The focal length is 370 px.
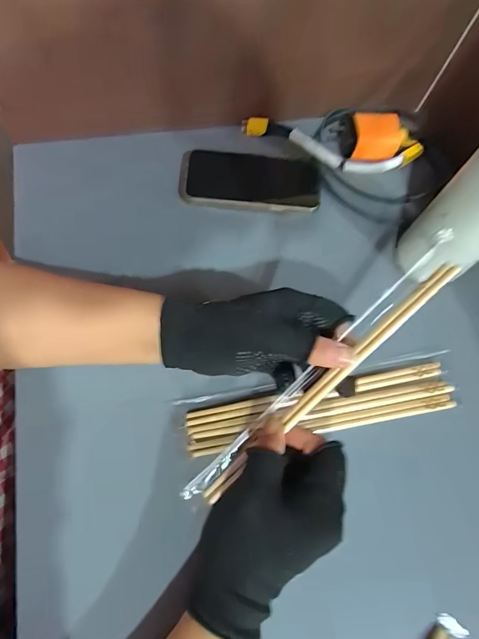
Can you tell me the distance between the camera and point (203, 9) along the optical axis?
1.207 ft

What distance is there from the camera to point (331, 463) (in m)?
0.25

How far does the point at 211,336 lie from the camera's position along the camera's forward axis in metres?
0.26

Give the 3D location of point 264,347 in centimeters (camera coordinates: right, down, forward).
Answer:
(1.5, 2.3, 26.2)

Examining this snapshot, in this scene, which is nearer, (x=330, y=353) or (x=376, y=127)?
(x=330, y=353)

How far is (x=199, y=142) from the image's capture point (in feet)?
1.48

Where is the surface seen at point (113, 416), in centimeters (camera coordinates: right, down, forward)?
(-10.9, 8.5, 30.2)

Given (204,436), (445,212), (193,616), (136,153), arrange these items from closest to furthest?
1. (193,616)
2. (204,436)
3. (445,212)
4. (136,153)

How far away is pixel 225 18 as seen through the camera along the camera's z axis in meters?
0.38

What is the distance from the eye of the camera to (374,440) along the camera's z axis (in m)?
0.41

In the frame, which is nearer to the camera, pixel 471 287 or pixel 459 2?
pixel 471 287

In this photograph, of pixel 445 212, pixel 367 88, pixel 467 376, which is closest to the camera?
pixel 445 212

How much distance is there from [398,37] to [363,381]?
14.23 inches

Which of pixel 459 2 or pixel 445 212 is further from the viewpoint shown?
pixel 459 2

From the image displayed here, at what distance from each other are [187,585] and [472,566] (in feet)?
0.83

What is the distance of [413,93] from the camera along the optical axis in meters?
0.50

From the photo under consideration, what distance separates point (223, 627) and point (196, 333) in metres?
0.18

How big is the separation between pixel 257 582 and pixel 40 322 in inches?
9.26

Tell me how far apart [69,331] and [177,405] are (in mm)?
110

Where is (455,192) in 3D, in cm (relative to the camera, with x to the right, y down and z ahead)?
(17.3, -9.9, 34.1)

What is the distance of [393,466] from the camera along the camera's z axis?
1.280 ft

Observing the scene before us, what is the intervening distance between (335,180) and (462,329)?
0.21m

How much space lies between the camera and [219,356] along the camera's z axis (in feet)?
0.90
